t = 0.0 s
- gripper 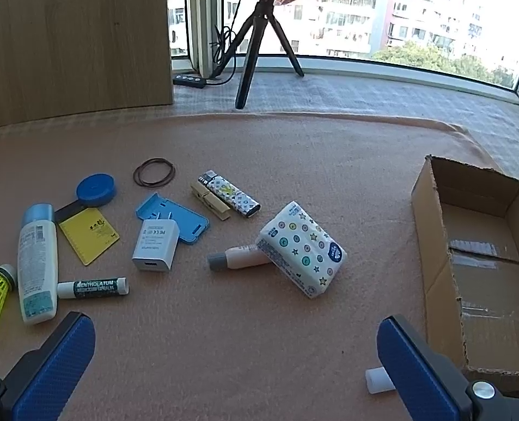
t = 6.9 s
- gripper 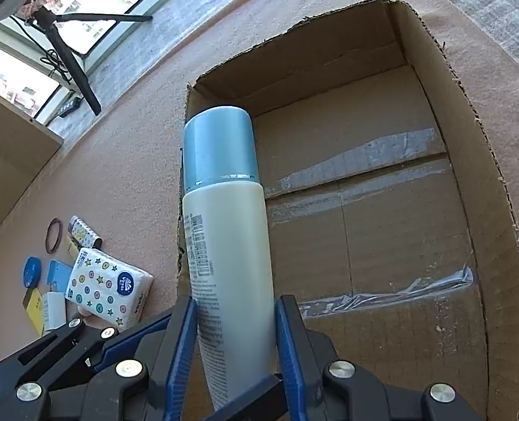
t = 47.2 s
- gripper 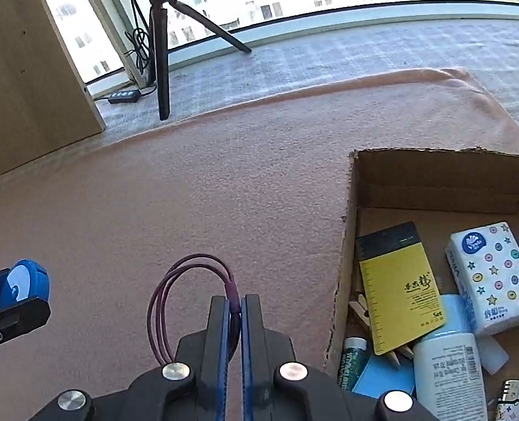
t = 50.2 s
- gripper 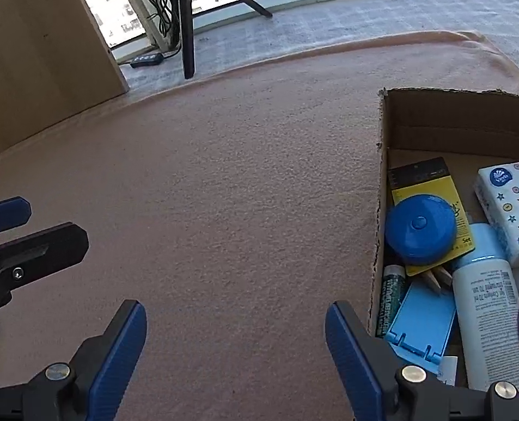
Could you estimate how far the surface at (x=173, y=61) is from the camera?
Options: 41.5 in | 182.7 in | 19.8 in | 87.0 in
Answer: 19.8 in
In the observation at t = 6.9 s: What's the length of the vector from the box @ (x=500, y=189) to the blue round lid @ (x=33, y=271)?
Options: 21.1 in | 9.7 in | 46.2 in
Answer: 21.1 in
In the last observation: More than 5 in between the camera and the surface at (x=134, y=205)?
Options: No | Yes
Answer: Yes
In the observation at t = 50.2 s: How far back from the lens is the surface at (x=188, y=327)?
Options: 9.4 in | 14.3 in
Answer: 9.4 in
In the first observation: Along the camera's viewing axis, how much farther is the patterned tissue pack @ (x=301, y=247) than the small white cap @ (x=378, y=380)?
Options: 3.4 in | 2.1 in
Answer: 2.1 in
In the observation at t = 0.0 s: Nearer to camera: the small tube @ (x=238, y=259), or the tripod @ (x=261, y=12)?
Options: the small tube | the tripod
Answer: the small tube
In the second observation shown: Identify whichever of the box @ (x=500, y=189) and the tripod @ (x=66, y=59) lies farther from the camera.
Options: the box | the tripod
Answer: the tripod
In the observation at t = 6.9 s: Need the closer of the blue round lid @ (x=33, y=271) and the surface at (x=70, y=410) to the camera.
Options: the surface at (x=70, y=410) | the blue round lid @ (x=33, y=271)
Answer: the surface at (x=70, y=410)
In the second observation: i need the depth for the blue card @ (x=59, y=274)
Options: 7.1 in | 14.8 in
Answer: 14.8 in
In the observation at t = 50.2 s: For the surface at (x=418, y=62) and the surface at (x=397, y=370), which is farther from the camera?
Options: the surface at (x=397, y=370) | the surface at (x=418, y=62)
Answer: the surface at (x=418, y=62)
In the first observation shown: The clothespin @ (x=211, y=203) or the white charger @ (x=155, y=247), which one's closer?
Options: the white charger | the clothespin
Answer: the white charger
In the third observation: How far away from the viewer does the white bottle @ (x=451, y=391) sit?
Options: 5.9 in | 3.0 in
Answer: 5.9 in
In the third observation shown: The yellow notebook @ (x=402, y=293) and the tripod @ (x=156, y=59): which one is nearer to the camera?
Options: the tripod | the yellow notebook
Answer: the yellow notebook
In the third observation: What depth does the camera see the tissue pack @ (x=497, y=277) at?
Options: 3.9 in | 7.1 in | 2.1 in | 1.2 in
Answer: 7.1 in
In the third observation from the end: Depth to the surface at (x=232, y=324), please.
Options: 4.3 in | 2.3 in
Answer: 4.3 in
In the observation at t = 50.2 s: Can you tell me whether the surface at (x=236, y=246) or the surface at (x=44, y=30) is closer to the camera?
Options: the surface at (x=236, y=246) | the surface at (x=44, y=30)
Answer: the surface at (x=236, y=246)
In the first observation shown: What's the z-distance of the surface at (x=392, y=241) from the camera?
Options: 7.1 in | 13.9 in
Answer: 13.9 in
